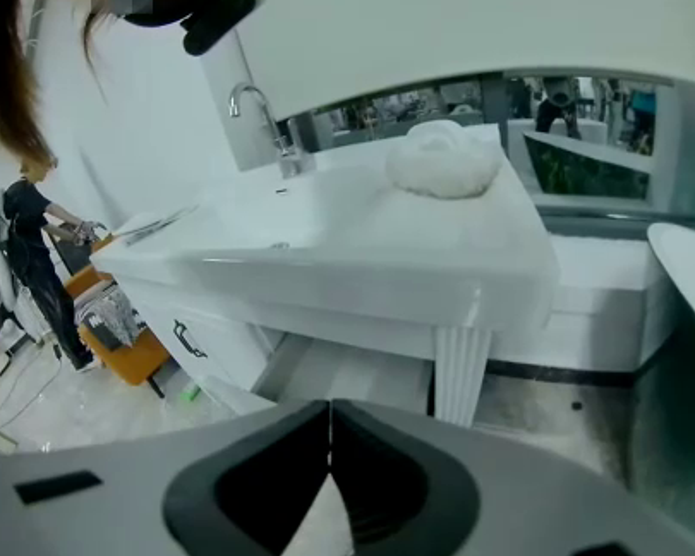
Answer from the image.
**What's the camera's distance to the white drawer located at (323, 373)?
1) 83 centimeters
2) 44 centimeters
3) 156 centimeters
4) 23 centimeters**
2

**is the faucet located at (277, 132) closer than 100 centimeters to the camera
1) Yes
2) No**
1

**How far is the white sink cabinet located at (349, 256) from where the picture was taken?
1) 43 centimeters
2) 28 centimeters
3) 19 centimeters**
3

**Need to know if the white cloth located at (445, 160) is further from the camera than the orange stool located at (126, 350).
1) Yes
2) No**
2

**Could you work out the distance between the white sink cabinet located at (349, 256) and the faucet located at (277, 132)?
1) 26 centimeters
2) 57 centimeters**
2

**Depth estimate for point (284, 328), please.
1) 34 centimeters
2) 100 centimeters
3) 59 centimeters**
1

